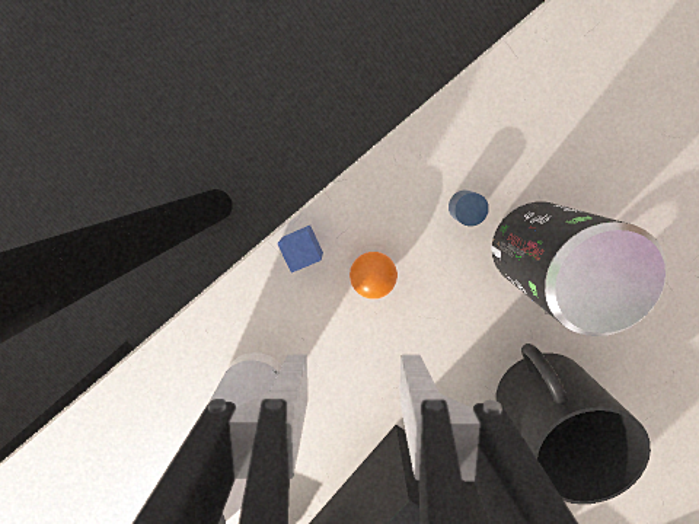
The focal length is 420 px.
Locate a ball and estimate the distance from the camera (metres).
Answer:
(373, 275), 0.328 metres

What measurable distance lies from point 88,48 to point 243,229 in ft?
2.040

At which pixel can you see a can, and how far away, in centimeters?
(581, 267), 25.3 centimeters

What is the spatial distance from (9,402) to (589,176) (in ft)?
5.833

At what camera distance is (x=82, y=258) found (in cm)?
53.6

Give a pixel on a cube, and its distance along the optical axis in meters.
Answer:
(300, 249), 0.335 meters

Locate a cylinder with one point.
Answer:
[468, 207]

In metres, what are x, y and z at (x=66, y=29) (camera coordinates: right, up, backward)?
(-0.748, 0.614, -1.092)

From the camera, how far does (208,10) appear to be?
1.082 metres

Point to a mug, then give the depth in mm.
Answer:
(580, 443), 382 mm

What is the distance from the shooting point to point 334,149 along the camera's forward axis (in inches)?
46.21

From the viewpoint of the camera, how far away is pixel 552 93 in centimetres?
33.0

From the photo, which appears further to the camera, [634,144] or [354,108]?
[354,108]

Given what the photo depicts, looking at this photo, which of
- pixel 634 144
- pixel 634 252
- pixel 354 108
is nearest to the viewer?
pixel 634 252

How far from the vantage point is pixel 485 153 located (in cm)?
34.2

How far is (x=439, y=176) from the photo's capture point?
34.7 centimetres

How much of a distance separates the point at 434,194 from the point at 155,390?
1.047 feet

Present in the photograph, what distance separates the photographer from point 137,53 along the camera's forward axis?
1.107 metres

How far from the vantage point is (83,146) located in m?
1.170

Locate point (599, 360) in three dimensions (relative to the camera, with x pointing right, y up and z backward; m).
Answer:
(0.233, -0.091, -0.391)

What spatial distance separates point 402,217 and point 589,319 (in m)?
0.159
